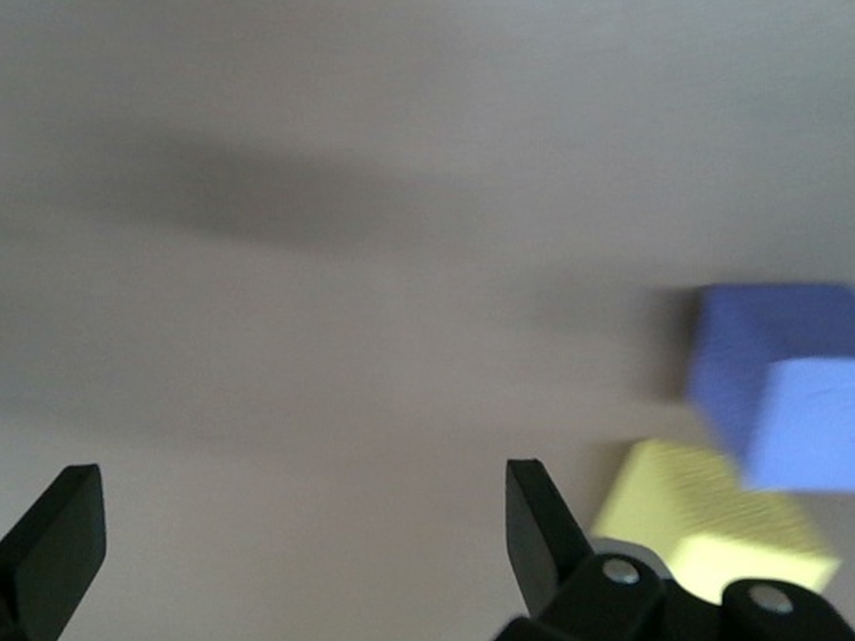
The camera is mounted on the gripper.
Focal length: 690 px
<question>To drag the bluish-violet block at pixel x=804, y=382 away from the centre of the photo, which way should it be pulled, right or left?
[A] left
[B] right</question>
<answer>[B]</answer>
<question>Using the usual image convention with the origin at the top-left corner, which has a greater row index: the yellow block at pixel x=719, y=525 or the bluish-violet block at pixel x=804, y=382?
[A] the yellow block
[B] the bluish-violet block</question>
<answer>[A]</answer>
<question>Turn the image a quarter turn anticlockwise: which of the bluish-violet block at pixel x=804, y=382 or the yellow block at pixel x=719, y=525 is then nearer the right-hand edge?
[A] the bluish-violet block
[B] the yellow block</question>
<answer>[B]</answer>
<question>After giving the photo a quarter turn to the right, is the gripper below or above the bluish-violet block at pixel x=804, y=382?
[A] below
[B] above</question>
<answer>[B]</answer>
